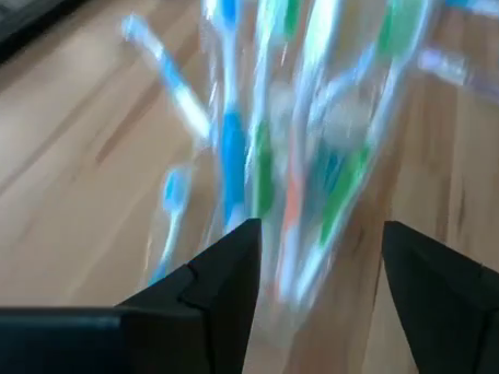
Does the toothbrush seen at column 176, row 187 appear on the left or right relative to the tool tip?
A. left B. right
A
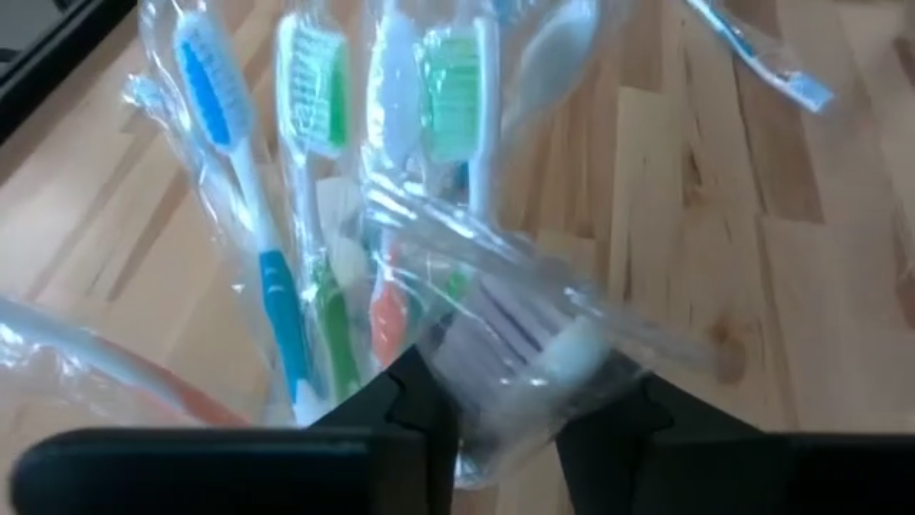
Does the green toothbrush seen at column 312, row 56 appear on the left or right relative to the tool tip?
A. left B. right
A
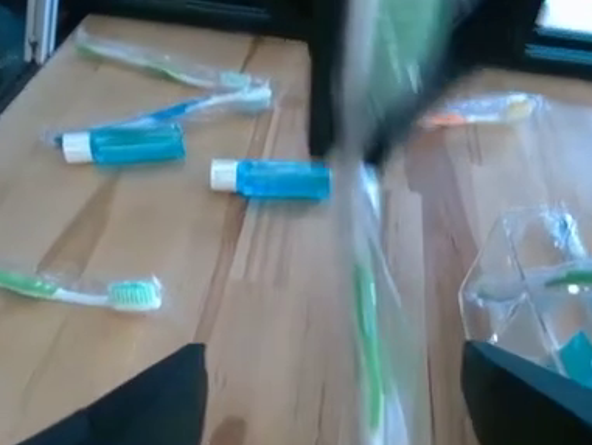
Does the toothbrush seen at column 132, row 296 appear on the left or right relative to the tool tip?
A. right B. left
B
